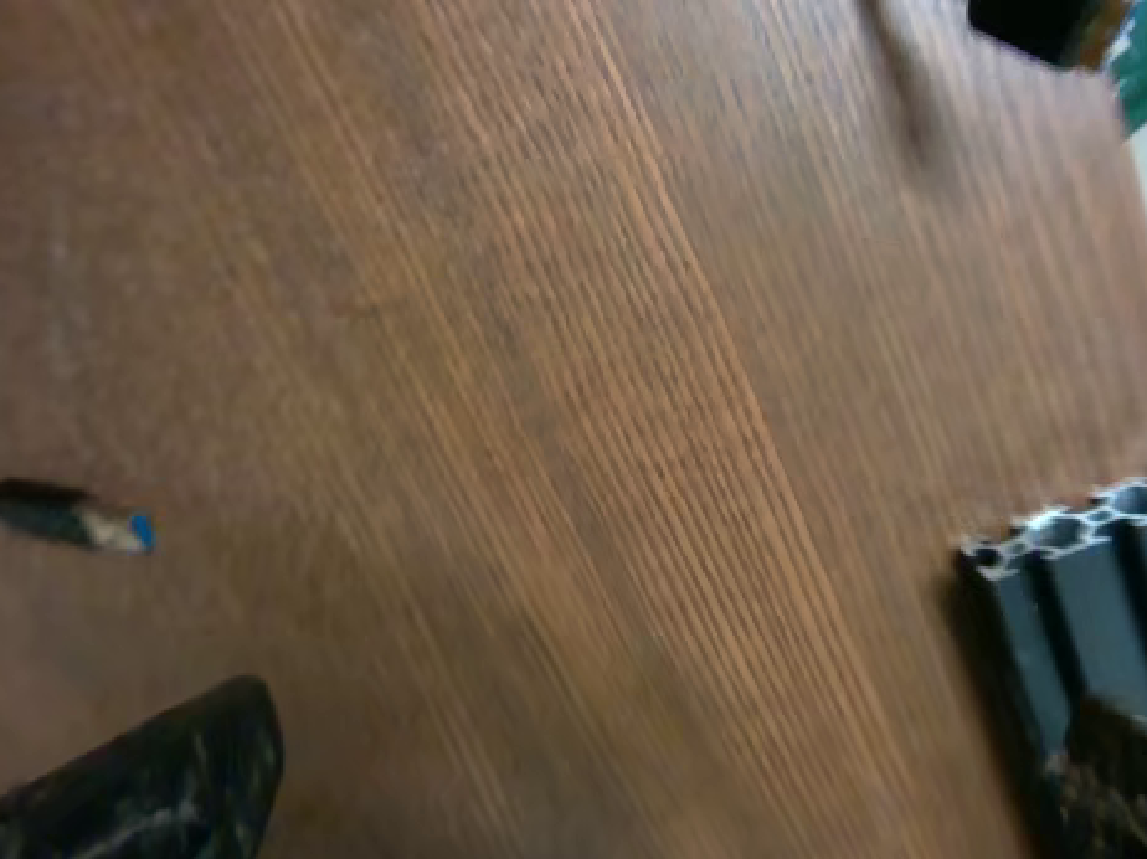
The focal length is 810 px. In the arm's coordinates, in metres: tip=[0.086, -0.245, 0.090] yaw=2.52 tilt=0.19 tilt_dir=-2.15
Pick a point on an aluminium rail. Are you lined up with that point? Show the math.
Aluminium rail: pixel (1128, 597)
Where the gripper would land: (681, 489)
Error right in the image ≈ 0.098 m
Error up in the image ≈ -0.017 m
Image right, in the arm's axes = (cos(yaw), sin(yaw)) = (cos(2.52), sin(2.52)) = (-0.813, 0.582)
Image up, in the arm's axes = (-sin(yaw), cos(yaw)) = (-0.582, -0.813)
Move = error right × image right + error up × image up = 0.098 × (-0.813, 0.582) + (-0.017) × (-0.582, -0.813) = (-0.070, 0.071) m
Target = tip + move = (0.086, -0.245) + (-0.070, 0.071) = (0.016, -0.174) m
Length of the move = √((-0.070)² + 0.071²) = 0.100 m
Lined up (within 0.02 m)? 0.100 ≥ 0.02, so no
